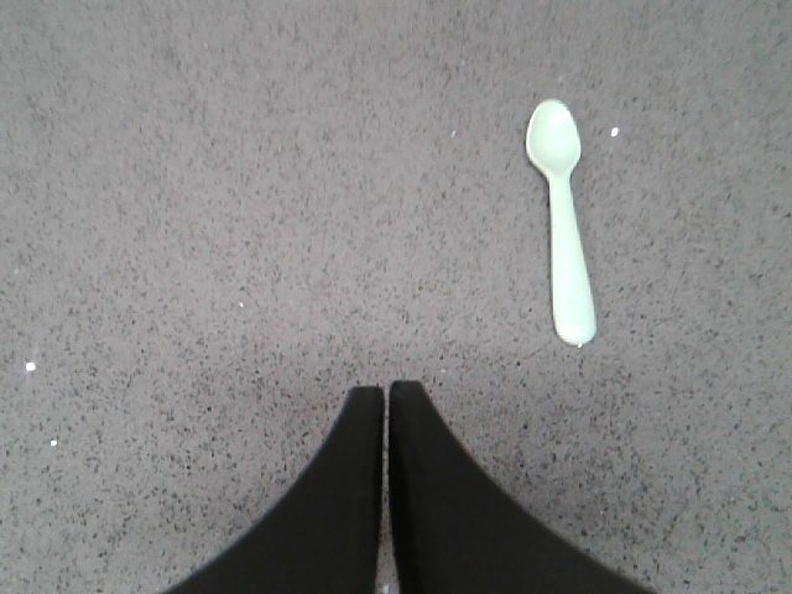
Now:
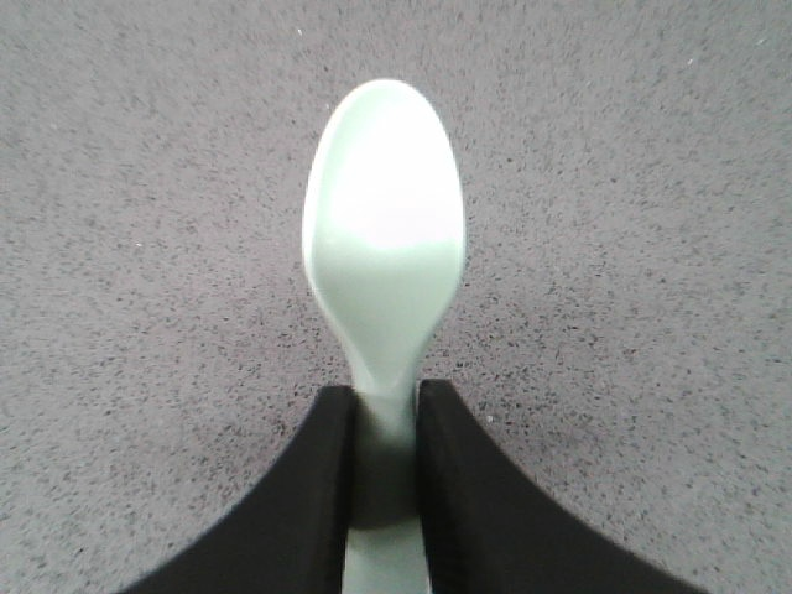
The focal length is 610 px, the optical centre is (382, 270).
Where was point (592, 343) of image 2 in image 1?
[716, 266]
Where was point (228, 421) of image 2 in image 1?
[356, 306]
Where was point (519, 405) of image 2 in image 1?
[642, 316]
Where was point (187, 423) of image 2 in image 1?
[317, 304]
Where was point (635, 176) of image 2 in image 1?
[759, 121]
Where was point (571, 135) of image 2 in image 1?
[695, 81]
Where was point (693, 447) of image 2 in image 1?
out of view
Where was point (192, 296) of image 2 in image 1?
[326, 195]
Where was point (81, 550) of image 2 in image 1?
[212, 406]
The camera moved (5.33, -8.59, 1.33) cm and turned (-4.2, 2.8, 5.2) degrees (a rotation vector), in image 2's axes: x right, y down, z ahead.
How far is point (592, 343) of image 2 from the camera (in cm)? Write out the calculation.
Same point in image 1: (716, 266)
Lens distortion: small
With the camera's turn undone = (716, 266) rotated by (4.2, -2.8, -5.2) degrees = (676, 194)
Shift in y = 194 - 343 = -149 px
Pixels from centre = 194 - 270 = -76 px
Depth = (focal length · move down - pixels from centre · move ahead) / shift = (610 · (-8.59) - (-76) · 1.33) / (-149) = (-5239.9 - (-101.08)) / (-149) = -5138.82 / (-149) = 34.5 cm
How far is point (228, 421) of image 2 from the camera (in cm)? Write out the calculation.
Same point in image 1: (356, 306)
Lens distortion: small
With the camera's turn undone = (356, 306) rotated by (4.2, -2.8, -5.2) degrees = (328, 265)
Shift in y = 265 - 421 = -156 px
Pixels from centre = 265 - 270 = -5 px
Depth = (focal length · move down - pixels from centre · move ahead) / shift = (610 · (-8.59) - (-5) · 1.33) / (-156) = (-5239.9 - (-6.65)) / (-156) = -5233.25 / (-156) = 33.5 cm
